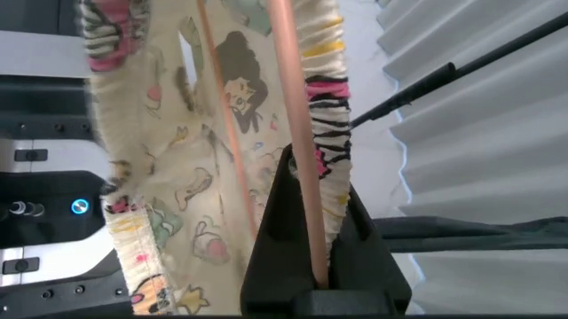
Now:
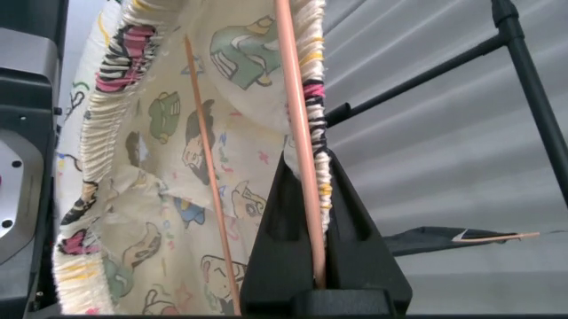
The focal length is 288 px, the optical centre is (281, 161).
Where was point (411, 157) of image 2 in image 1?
[537, 116]
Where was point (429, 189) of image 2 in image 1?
[564, 156]
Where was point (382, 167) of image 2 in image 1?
[494, 130]
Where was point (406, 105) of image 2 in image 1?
[531, 51]
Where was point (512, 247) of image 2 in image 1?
out of view
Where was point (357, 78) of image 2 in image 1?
[458, 24]
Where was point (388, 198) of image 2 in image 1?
[502, 167]
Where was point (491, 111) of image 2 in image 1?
out of view
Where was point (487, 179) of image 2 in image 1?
out of view
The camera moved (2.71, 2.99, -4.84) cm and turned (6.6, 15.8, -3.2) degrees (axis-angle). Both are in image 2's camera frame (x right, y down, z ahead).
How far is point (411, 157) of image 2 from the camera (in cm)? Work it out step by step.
Same point in image 1: (537, 116)
Lens distortion: small
Corrected for the turn = (537, 116) rotated by (-6.6, -15.8, 3.2) degrees = (420, 164)
Disparity in x = 420 - 411 = 9 px, too small to triangulate
Estimated depth ~ 123.4 cm
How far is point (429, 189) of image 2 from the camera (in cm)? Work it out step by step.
Same point in image 1: (564, 156)
Lens distortion: too large to triangulate
Estimated depth ~ 115.2 cm
